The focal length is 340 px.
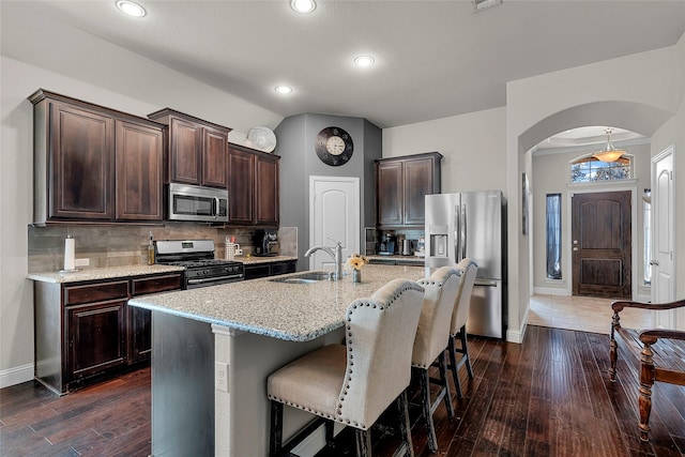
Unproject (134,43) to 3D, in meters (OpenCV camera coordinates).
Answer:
(-1.89, -1.68, 3.10)

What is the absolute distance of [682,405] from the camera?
97.5 inches

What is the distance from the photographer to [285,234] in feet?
16.5

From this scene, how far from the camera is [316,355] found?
68.6 inches

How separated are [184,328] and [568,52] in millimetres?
3997

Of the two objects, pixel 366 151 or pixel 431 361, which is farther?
pixel 366 151

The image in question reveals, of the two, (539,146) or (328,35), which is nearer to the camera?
(328,35)

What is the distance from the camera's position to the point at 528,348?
3695mm

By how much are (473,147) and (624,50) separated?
1914 millimetres

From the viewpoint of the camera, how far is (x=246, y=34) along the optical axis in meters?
2.96

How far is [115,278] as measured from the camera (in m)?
2.87

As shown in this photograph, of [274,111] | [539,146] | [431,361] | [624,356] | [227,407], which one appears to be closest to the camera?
[227,407]

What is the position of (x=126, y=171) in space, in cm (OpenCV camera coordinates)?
(-203, -53, 322)

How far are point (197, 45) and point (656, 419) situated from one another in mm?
4616

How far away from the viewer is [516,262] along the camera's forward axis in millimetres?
3953

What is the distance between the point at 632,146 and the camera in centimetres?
603

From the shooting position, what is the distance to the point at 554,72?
367 centimetres

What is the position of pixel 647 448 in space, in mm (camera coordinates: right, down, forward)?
(1759, 1274, 1974)

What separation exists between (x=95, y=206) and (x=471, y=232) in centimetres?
388

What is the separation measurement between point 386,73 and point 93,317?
141 inches

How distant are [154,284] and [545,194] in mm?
6814

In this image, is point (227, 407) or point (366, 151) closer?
point (227, 407)

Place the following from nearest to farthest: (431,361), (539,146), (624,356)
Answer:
(431,361)
(624,356)
(539,146)
